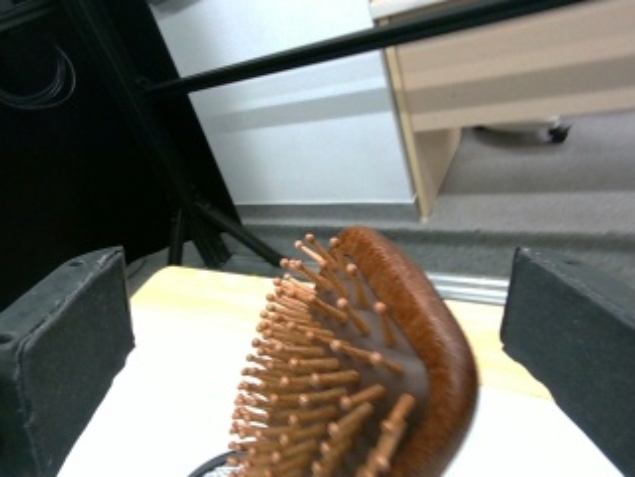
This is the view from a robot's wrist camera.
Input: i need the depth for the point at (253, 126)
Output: 155.1 centimeters.
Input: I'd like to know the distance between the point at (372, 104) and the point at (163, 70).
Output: 63.6 centimeters.
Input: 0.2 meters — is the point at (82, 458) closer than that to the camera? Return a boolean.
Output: False
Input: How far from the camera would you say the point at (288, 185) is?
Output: 165.9 centimeters.
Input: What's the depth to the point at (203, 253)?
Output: 159.2 centimeters.
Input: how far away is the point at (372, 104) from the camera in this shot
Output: 132.0 centimeters.
